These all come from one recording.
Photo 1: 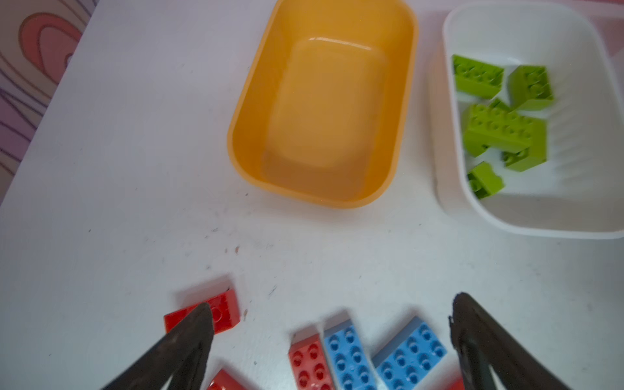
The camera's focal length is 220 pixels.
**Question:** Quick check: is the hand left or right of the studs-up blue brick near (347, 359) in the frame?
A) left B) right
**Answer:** A

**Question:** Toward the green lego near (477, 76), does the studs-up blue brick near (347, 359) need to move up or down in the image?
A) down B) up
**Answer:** B

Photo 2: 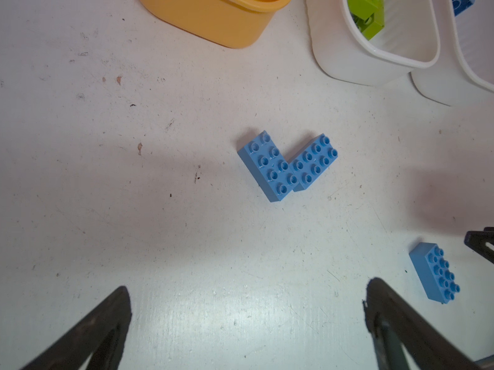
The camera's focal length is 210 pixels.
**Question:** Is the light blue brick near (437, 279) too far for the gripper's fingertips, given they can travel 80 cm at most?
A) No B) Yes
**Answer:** A

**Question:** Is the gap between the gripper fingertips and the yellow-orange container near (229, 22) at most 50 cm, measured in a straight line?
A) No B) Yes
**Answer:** B

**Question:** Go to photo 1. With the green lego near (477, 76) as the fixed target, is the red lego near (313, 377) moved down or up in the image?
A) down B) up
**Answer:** B

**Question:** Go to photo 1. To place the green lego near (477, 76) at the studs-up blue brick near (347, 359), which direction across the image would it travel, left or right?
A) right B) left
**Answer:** B

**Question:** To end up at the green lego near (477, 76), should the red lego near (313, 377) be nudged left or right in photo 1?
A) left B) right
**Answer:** B

